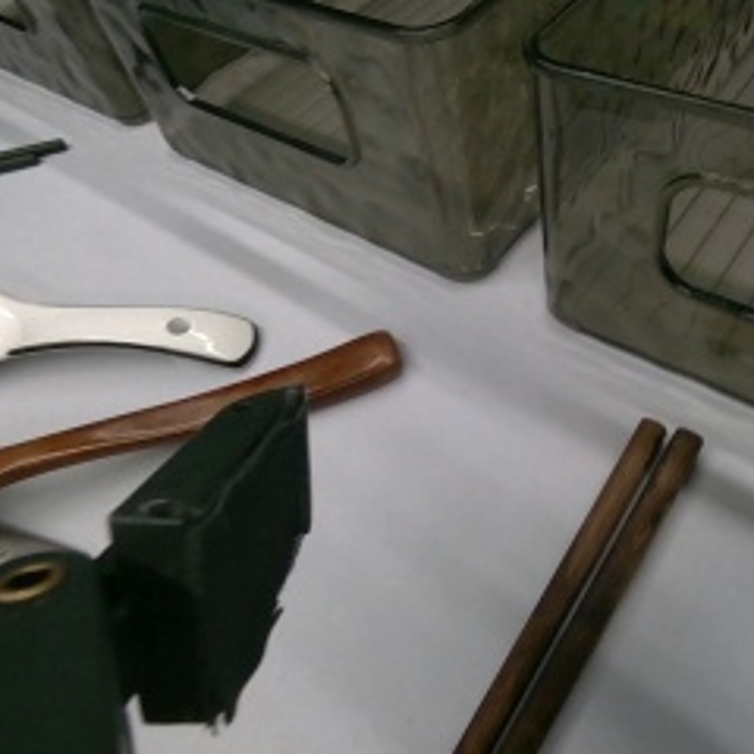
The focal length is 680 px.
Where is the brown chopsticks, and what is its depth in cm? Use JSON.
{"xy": [585, 579], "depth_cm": 14.7}
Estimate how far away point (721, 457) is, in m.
0.159
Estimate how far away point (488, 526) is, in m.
0.157
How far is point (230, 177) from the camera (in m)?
0.244
